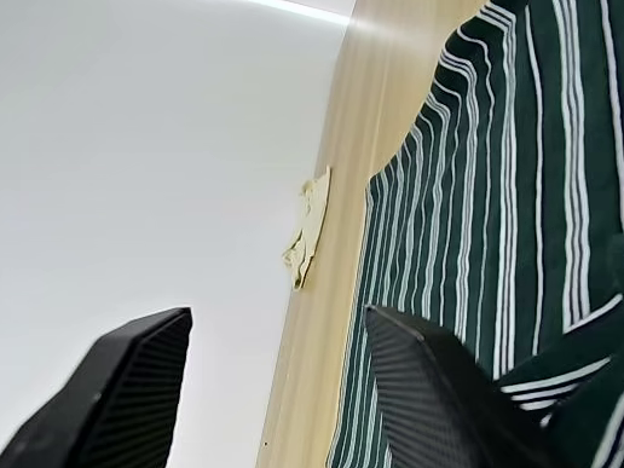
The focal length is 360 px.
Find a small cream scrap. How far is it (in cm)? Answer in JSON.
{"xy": [304, 232], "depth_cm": 69.6}
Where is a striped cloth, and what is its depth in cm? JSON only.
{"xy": [503, 202], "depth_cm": 17.4}
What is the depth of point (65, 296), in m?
0.638
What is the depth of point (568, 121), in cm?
14.0
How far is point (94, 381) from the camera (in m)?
0.063
